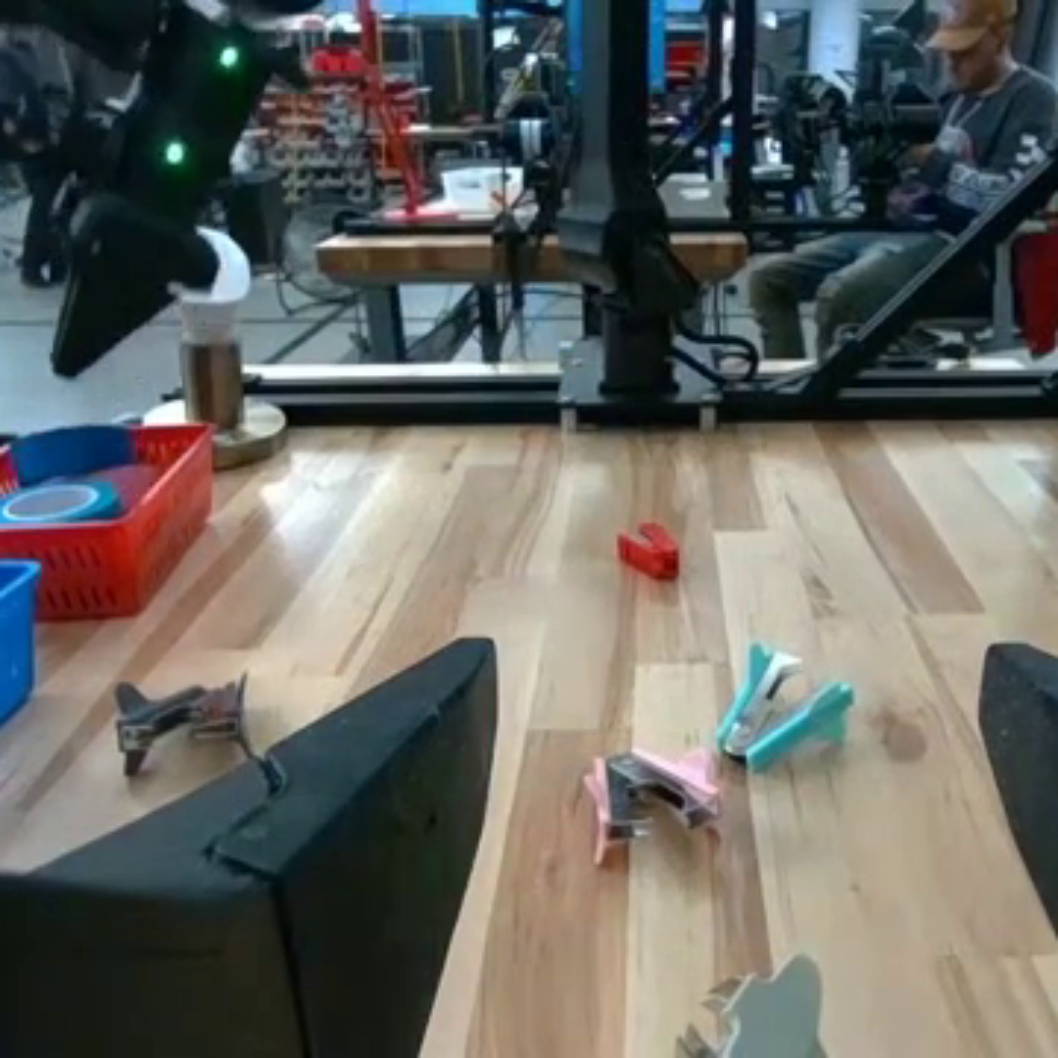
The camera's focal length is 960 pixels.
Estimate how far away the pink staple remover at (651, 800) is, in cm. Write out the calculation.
True span ≈ 4.5 cm
Opposite edges: (595, 810), (719, 788)
Apparent span = √((719 − 595)² + (810 − 788)²) = 126 px
Distance from the camera = focal length × true span / apparent span = 960 × 4.5 / 126 = 34.3 cm
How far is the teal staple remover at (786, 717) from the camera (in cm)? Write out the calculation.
True span ≈ 4.6 cm
Opposite edges: (737, 698), (841, 739)
Apparent span = √((841 − 737)² + (739 − 698)²) = 112 px
Distance from the camera = focal length × true span / apparent span = 960 × 4.6 / 112 = 39.4 cm
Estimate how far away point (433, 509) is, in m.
0.600
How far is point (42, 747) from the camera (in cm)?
38.6
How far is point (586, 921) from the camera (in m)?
0.305
